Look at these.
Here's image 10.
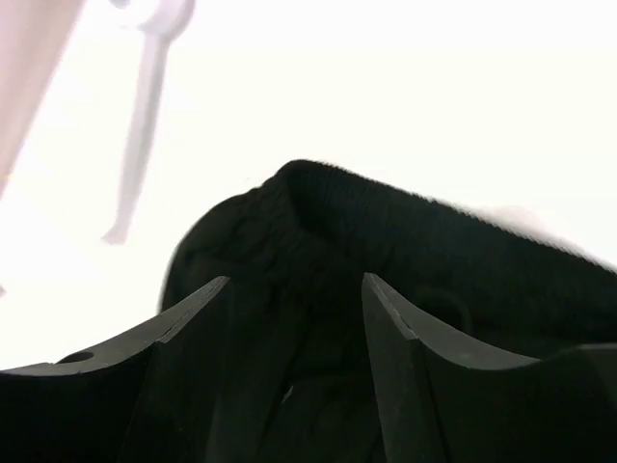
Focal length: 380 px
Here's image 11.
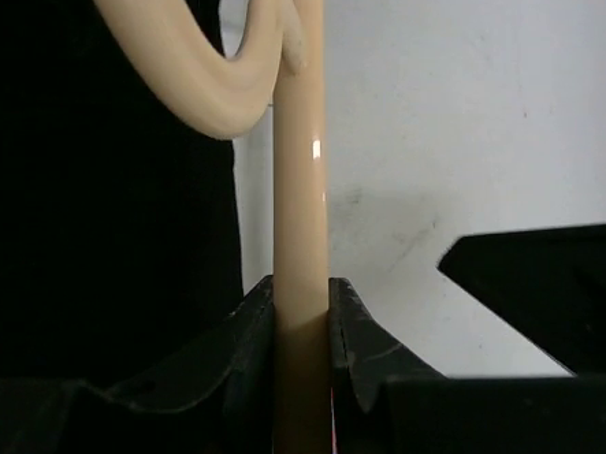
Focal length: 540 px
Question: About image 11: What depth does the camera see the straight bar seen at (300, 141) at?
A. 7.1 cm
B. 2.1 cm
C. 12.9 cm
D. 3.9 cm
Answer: C.

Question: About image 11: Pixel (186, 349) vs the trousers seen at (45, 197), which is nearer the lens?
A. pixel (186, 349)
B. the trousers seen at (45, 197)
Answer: A.

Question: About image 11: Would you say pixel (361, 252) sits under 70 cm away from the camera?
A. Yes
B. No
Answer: A.

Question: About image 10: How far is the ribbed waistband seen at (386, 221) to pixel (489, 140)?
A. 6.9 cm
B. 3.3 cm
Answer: A.

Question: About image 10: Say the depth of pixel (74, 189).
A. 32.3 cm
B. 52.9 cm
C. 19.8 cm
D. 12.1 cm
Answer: A.

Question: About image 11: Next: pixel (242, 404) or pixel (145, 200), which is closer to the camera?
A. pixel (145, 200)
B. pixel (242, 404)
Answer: B.

